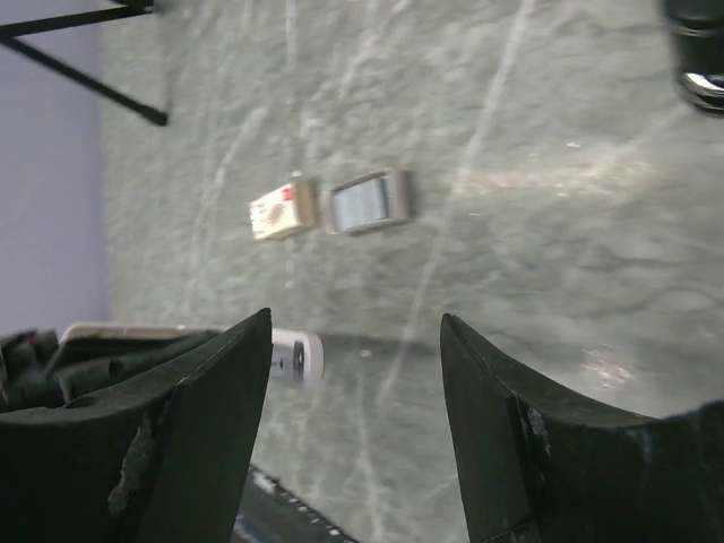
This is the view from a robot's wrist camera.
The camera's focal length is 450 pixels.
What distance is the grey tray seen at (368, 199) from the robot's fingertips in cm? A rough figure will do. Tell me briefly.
13 cm, roughly.

